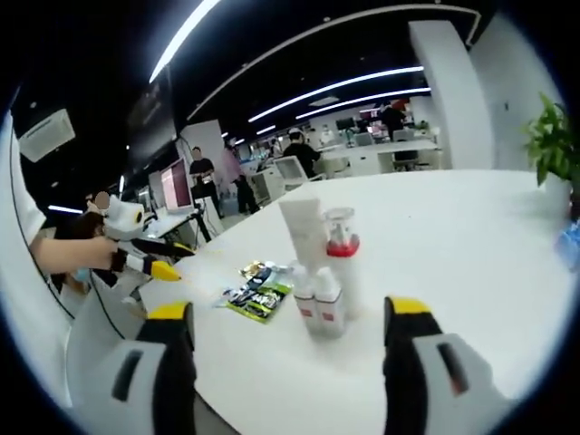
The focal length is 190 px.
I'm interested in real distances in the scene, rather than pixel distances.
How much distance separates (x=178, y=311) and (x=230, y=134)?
539.1 centimetres

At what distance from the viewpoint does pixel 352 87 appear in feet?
13.22

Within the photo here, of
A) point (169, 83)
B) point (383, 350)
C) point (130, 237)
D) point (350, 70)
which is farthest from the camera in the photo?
point (350, 70)

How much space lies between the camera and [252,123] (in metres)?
4.74

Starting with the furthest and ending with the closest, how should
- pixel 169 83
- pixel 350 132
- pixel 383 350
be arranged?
pixel 350 132, pixel 169 83, pixel 383 350

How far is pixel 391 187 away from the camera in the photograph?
0.74 meters

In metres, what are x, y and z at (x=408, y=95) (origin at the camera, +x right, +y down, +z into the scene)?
(3.340, -3.375, 3.694)

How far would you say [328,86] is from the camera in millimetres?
3678

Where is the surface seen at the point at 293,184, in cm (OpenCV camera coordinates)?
(6.4, -43.6, 255.2)

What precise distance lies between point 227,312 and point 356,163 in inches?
91.89

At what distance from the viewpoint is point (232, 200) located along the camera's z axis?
3.61 meters

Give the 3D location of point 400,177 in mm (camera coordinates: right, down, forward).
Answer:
(570, -201, 836)

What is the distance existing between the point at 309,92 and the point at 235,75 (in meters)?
2.09

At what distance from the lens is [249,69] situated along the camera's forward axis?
263.1cm

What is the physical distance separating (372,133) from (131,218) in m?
4.56

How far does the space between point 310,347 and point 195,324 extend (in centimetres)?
24.0

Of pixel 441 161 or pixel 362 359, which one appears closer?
pixel 362 359

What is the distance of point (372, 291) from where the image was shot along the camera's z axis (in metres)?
0.28

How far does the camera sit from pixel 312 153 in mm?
2367

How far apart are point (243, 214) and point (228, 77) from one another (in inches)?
105.26

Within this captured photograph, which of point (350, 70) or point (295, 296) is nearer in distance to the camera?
point (295, 296)

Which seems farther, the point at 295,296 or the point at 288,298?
the point at 288,298

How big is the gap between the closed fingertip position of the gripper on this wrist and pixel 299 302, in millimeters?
108

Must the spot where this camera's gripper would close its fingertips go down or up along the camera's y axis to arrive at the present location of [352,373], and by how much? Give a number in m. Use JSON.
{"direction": "down", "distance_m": 0.135}

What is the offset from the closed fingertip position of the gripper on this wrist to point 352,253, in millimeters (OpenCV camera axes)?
(64, -13, 82)

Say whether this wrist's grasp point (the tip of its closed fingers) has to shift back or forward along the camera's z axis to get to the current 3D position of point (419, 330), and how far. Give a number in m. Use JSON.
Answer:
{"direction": "back", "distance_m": 0.074}

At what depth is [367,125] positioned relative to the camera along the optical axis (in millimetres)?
4045
